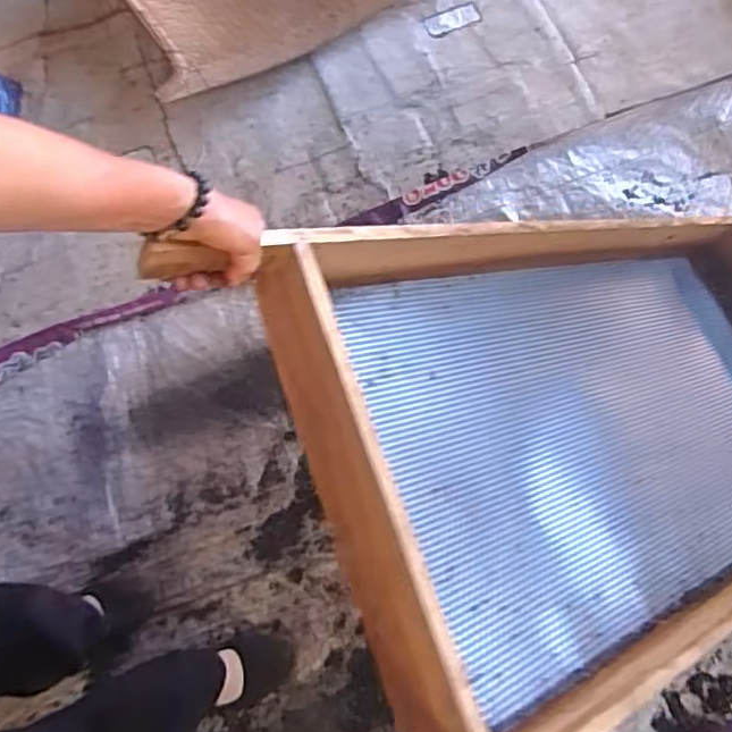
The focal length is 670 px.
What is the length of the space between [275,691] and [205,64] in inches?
43.76

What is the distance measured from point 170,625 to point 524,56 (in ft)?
3.961

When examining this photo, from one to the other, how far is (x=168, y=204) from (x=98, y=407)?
0.795 m

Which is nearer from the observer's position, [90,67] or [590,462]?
[590,462]

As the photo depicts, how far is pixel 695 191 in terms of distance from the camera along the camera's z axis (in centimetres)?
117.8

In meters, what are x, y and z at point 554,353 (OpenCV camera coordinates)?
(0.258, -0.018, 0.879)

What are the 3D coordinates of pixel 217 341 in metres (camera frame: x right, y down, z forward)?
(-0.252, -0.051, 1.261)

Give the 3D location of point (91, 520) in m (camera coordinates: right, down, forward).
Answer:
(-0.420, 0.238, 1.184)

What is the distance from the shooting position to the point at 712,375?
992mm

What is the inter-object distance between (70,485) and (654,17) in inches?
55.04

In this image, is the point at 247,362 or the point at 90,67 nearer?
the point at 247,362

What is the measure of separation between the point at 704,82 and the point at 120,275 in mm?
1175

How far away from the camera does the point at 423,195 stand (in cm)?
125.9

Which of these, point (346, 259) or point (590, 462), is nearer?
point (346, 259)

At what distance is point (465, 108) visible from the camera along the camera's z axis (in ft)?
4.299

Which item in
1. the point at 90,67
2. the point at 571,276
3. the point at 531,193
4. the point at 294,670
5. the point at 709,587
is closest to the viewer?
the point at 709,587

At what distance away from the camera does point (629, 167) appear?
1208 mm

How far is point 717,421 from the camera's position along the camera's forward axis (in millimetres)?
947

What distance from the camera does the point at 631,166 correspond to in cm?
120.6

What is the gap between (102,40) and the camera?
142.9 cm

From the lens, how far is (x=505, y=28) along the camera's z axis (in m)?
1.329

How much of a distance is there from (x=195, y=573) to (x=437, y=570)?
58.4 centimetres

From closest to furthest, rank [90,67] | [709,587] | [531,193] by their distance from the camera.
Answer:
[709,587], [531,193], [90,67]
